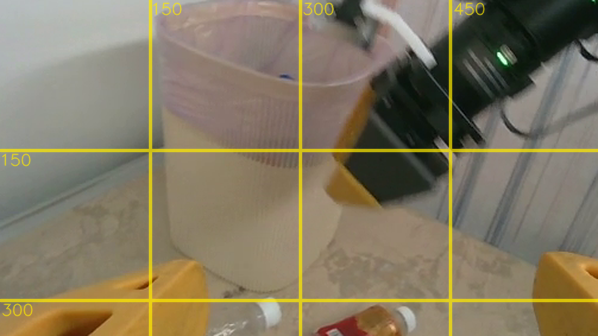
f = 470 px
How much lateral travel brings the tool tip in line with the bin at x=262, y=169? 10.7 centimeters to the left
